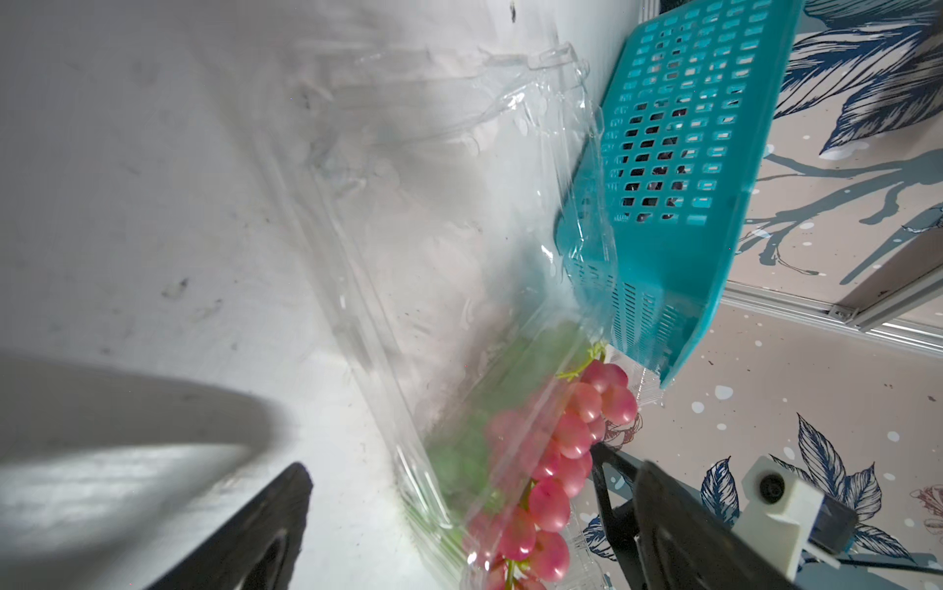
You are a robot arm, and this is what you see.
After a 40 centimeters push forward along its pointing axis, is the end effector still shy of the teal basket at pixel (689, 103)?
no

Estimate the left/right move needed to align the gripper with the teal basket at pixel (689, 103). Answer in centimeters.
13.9 centimeters right

How much do I need to move up or down, in my own frame, to center the gripper on the teal basket at pixel (689, 103) (centimeters)?
9.1 centimeters up

